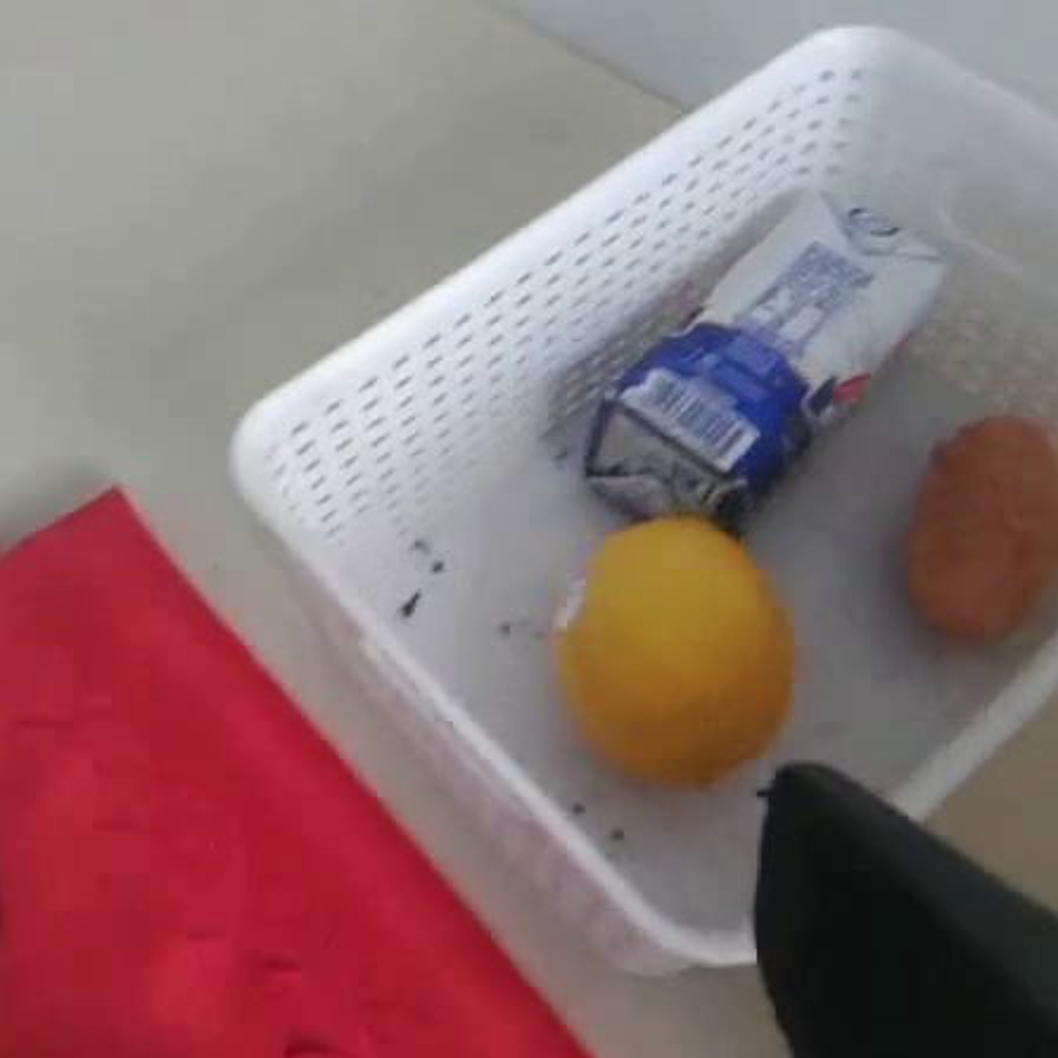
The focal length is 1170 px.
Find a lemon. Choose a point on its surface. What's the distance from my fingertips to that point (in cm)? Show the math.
Where the fingertips would meet: at (367, 833), depth: about 12.0 cm
Lemon: at (677, 653), depth: about 26.0 cm
Ahead = object depth - fingertip depth = 26.0 - 12.0 = 14.0 cm
Right of the fingertips: about 6.8 cm
Down from the fingertips: about -0.3 cm
Distance = sqrt(ahead^2 + right^2 + down^2) = sqrt(14.0^2 + 6.8^2 + (-0.3)^2) = 15.6 cm
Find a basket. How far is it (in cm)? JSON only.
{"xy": [402, 425], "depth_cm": 28.6}
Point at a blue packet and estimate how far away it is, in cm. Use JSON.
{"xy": [757, 359], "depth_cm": 29.3}
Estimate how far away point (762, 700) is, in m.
0.254
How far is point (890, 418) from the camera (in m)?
0.337
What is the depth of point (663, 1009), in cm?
26.8
